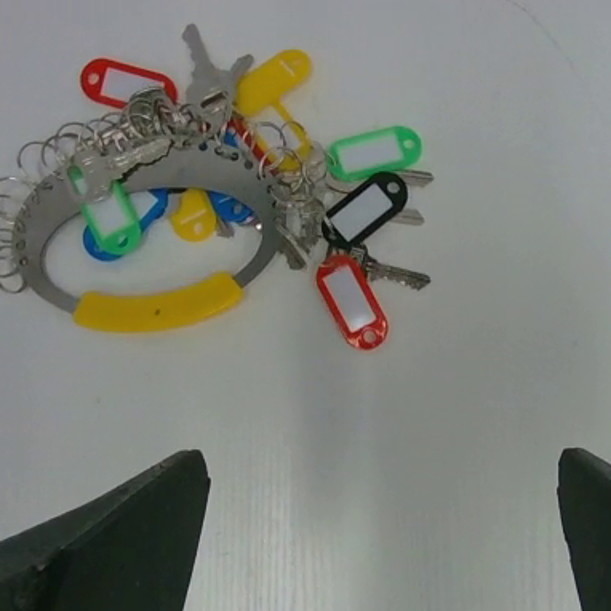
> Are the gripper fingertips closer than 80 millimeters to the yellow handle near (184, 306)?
No.
